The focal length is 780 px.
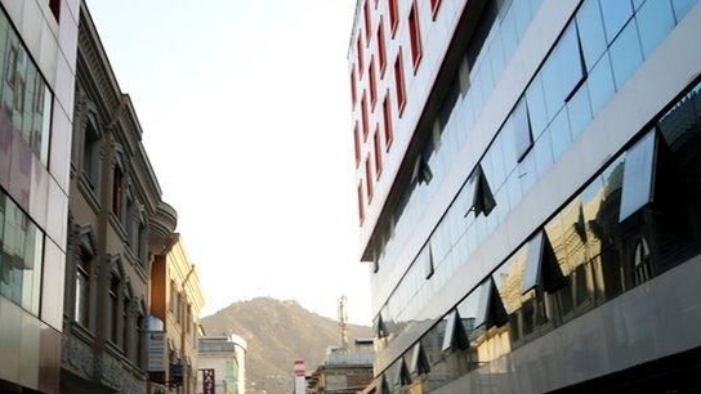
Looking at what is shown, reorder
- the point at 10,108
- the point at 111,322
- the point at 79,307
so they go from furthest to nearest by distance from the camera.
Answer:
the point at 111,322 → the point at 79,307 → the point at 10,108

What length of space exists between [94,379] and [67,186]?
632cm

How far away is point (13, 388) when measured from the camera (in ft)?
49.4

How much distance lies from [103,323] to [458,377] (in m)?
12.8

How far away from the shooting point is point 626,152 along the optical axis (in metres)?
15.0

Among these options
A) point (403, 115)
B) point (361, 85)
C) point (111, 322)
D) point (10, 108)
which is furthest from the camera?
point (361, 85)

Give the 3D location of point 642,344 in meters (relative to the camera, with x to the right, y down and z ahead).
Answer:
(5.10, 2.62, 14.48)

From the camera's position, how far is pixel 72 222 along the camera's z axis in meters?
21.1

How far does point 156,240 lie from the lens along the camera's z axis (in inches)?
1432

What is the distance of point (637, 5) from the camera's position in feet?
46.8

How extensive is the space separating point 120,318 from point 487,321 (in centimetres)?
1320

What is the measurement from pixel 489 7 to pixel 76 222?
13467 mm

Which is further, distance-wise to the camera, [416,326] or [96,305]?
[416,326]

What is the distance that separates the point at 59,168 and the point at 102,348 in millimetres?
7812

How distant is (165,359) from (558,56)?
23.4 meters

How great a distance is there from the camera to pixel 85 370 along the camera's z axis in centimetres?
2119

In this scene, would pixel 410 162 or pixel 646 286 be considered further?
pixel 410 162

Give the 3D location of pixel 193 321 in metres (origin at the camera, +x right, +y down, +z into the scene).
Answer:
(-11.31, 8.99, 55.25)

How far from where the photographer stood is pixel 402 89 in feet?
110

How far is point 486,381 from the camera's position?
25.0m

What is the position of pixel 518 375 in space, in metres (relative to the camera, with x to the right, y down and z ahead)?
(4.50, 4.86, 21.78)

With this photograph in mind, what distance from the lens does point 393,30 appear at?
34501 mm

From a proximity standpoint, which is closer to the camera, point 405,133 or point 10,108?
point 10,108
